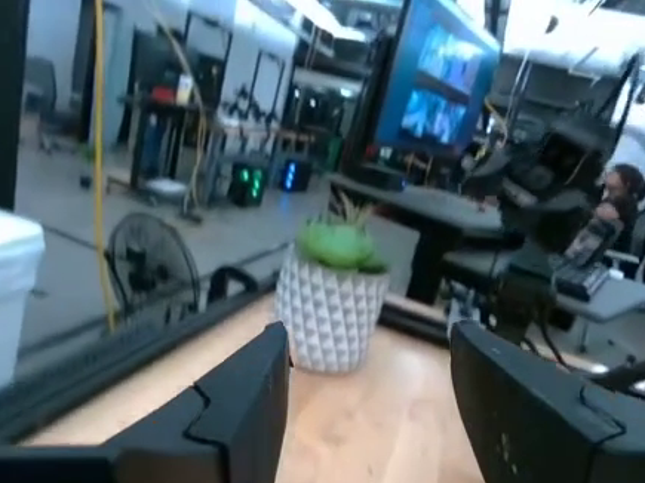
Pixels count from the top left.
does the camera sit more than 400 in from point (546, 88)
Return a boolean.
False
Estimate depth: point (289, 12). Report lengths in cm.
498.4 cm.
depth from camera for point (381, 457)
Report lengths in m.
0.437 m.
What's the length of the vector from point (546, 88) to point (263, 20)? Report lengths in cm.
283.6 cm.
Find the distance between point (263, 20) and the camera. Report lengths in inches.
194.8 in.
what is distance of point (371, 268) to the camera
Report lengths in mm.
553 mm.
